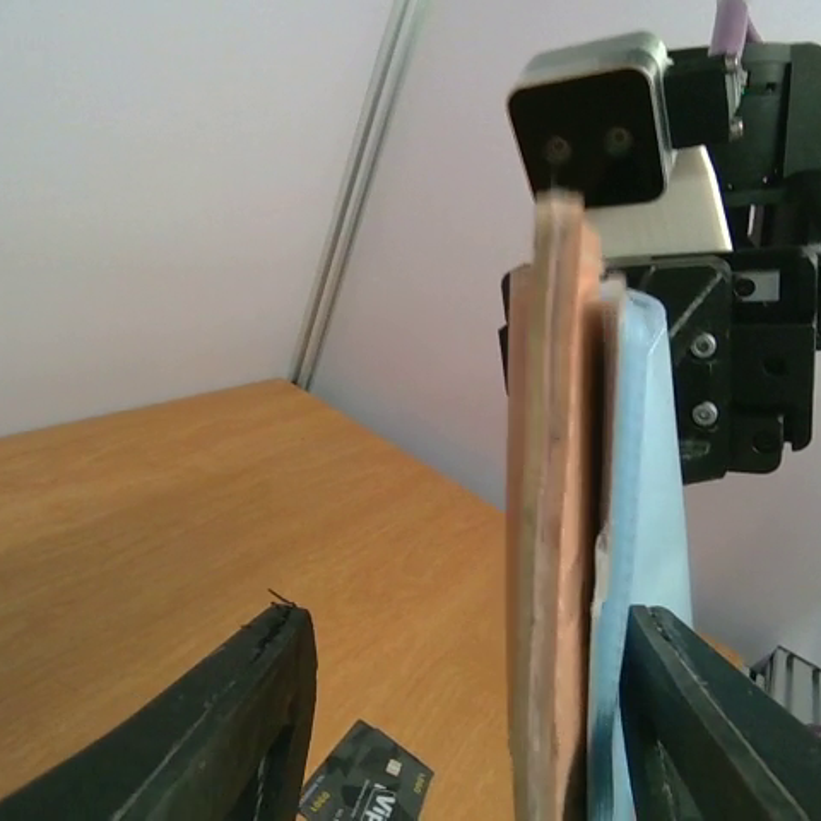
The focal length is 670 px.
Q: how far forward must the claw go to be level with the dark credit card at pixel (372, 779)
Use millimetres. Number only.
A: 223
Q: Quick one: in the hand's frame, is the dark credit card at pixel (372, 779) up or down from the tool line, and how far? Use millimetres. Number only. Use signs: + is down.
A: 353
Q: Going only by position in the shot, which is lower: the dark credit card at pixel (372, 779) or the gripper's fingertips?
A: the dark credit card at pixel (372, 779)
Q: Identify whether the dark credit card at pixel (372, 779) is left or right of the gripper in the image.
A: left
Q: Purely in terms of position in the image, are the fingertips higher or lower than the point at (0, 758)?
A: higher
